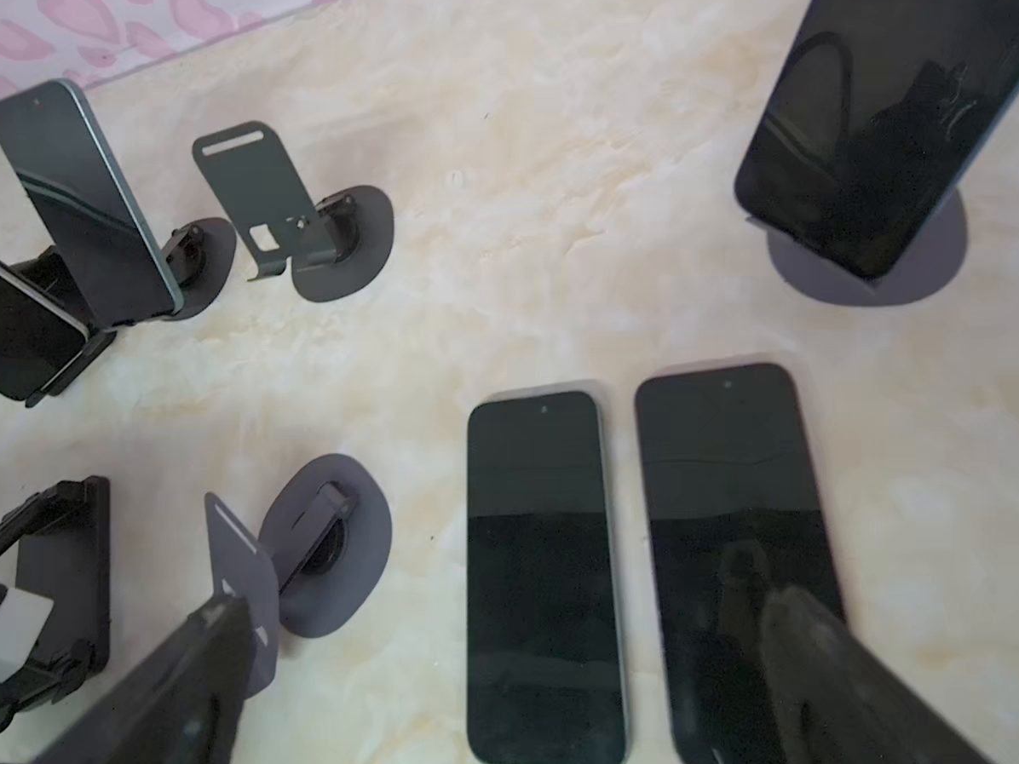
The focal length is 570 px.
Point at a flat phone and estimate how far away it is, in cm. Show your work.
Position in the image: (544, 493)
Opposite edges: (467, 582), (617, 582)
Size in pixels = 617 - 467 = 150 px
Real size ≈ 7.0 cm
Depth = focal length · real size / size in pixels = 570 · 7.0 / 150 = 26.6 cm
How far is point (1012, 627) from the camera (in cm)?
20.4
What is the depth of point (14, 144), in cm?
35.7
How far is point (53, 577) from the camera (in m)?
0.365
